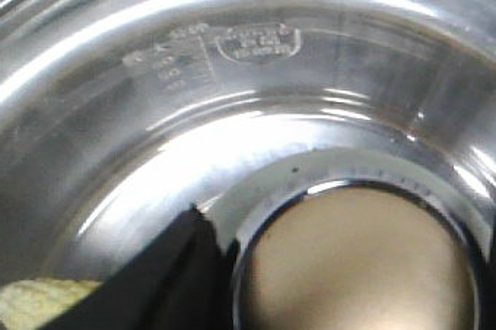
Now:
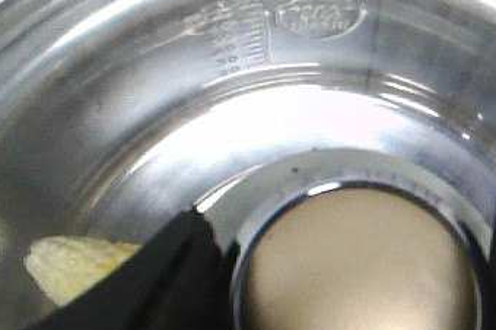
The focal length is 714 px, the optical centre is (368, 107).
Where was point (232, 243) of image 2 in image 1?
on the gripper
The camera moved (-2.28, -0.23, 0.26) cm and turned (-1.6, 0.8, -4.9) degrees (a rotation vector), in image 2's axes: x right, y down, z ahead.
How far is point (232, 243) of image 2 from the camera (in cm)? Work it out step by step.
In image 1: it moves with the camera, so can't triangulate
Depth by eye ≈ 11.5 cm
